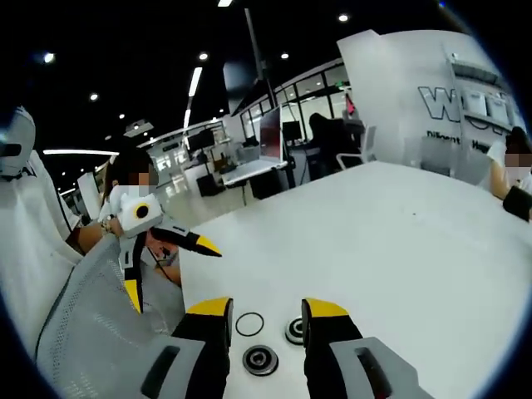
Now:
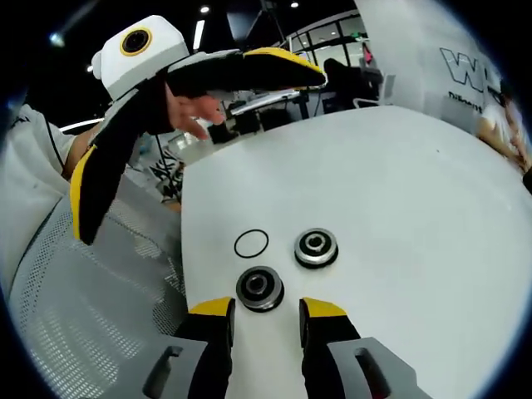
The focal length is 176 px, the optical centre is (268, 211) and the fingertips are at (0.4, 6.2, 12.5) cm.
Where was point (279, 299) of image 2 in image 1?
[275, 367]
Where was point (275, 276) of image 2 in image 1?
[271, 352]
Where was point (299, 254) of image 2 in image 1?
[289, 336]
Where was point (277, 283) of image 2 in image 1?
[273, 357]
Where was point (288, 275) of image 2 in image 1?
[282, 351]
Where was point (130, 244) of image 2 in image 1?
[138, 315]
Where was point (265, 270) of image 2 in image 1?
[263, 348]
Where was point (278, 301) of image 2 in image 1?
[274, 368]
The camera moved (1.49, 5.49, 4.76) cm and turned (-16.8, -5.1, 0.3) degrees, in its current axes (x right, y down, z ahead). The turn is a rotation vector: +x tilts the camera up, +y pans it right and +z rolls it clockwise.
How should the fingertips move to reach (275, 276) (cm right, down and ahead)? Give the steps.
Same point in image 1: (271, 352)
Lens distortion: too large to triangulate
Estimated depth ≈ 14.7 cm
Right of the camera ≈ 0.6 cm
Down from the camera ≈ 5.7 cm
Offset = (right, down, depth) - fingertips = (0.6, 5.7, 14.7) - (0.4, 6.2, 12.5) = (0.2, -0.5, 2.2) cm
Would closing now pinch that exact spot? no
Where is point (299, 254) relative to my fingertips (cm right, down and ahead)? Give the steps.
Same point in image 1: (289, 336)
Lens distortion: too large to triangulate
Estimated depth ≈ 16.1 cm
Right of the camera ≈ 3.0 cm
Down from the camera ≈ 4.1 cm
Offset = (right, down, depth) - fingertips = (3.0, 4.1, 16.1) - (0.4, 6.2, 12.5) = (2.6, -2.1, 3.6) cm
Would closing now pinch that exact spot? no
